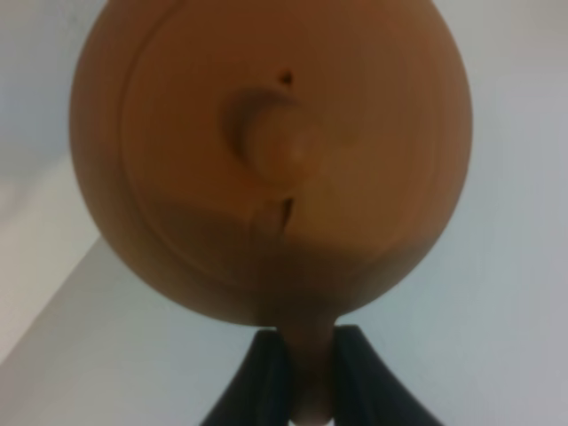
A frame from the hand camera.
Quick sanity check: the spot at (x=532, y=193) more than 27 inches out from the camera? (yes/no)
no
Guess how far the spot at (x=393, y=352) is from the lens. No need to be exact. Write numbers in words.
thirteen inches
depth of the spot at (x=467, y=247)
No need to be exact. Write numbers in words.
twelve inches
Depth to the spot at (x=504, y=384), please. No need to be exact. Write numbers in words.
thirteen inches
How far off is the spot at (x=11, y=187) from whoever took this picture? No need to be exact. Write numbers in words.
nine inches
